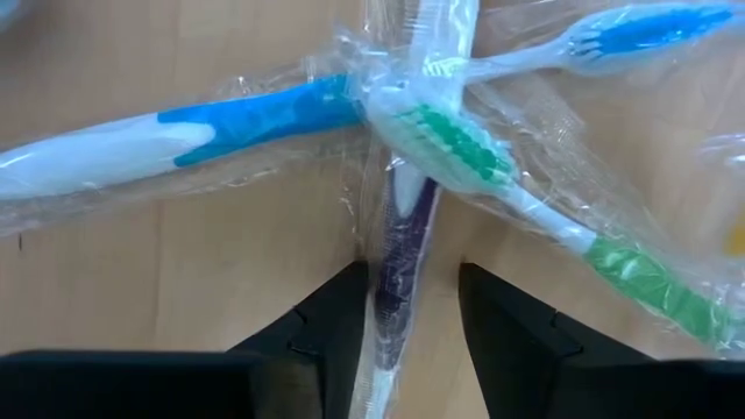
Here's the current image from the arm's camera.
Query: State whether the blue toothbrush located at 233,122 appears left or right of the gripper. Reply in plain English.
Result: Relative to the end effector, the blue toothbrush located at 233,122 falls on the left.
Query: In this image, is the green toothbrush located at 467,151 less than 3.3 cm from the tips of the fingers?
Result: no
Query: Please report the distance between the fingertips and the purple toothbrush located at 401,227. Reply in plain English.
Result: The distance separating the purple toothbrush located at 401,227 from the fingertips is 2.4 cm.
